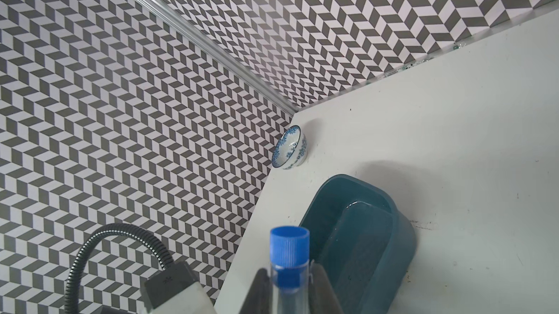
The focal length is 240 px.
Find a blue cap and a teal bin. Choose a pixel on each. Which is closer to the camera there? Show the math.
Blue cap: at (289, 238), depth ≈ 8.3 cm
Teal bin: at (363, 239), depth ≈ 35.7 cm
Comparison: 8.3 < 35.7
Closer: blue cap
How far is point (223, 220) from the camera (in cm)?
72.2
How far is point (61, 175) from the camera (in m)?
0.545
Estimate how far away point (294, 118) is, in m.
0.764
